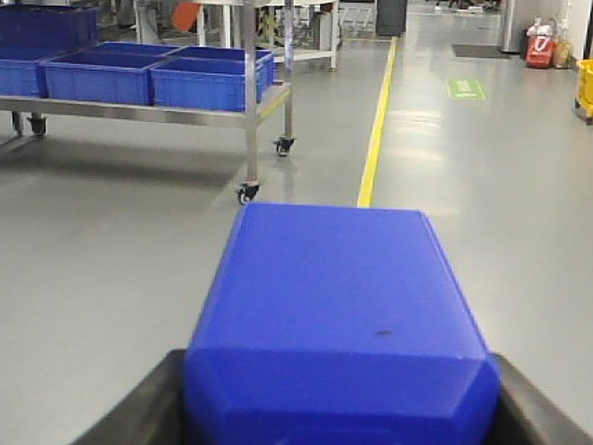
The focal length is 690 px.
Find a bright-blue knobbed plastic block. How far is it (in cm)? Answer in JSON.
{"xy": [337, 356], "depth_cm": 10.2}
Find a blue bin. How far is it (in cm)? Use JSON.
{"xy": [87, 75], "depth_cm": 285.5}
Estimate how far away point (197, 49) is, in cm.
325.2
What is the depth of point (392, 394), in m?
0.092
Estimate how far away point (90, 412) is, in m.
1.655
